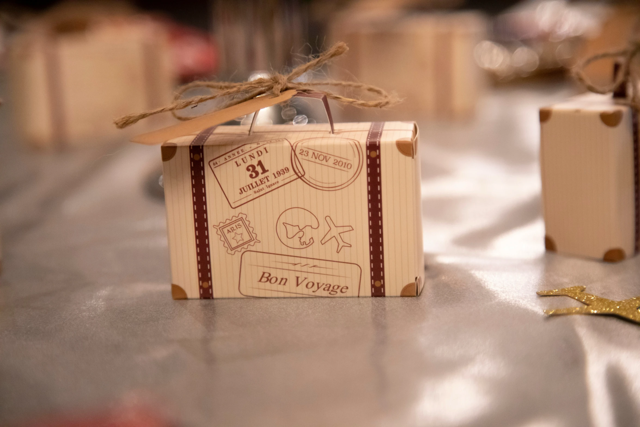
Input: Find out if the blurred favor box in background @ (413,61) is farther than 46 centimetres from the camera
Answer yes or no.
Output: yes
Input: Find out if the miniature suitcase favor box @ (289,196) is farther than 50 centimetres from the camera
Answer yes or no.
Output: no
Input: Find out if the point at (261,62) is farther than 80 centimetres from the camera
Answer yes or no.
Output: no
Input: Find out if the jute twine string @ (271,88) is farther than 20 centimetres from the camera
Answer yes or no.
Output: yes
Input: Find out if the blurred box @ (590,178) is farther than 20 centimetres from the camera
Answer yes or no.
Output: yes
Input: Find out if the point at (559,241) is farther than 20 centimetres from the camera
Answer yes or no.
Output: yes
